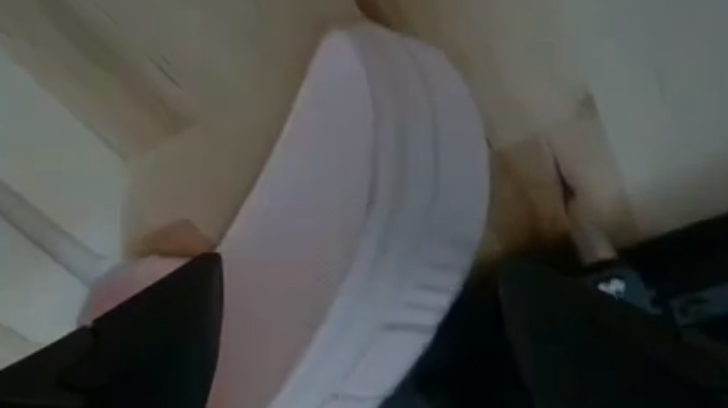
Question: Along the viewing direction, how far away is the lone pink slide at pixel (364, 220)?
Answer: 0.10 m.

